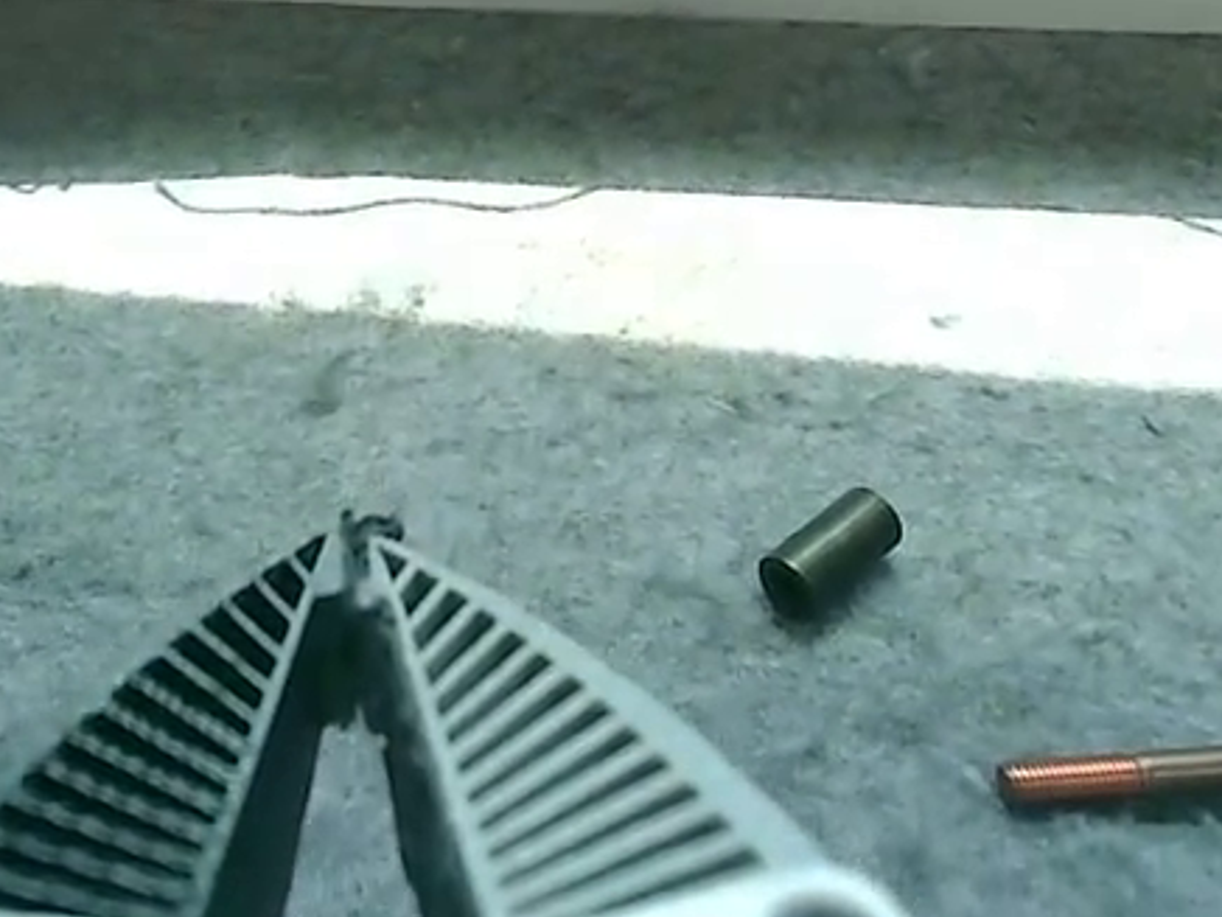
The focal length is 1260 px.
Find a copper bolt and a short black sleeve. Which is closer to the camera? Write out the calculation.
Copper bolt: pixel (1161, 769), depth ≈ 27.2 cm
Short black sleeve: pixel (833, 553), depth ≈ 30.6 cm
Comparison: 27.2 < 30.6
Answer: copper bolt
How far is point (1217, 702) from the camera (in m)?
0.29
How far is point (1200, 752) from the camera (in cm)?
27.3
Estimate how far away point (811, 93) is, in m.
0.47
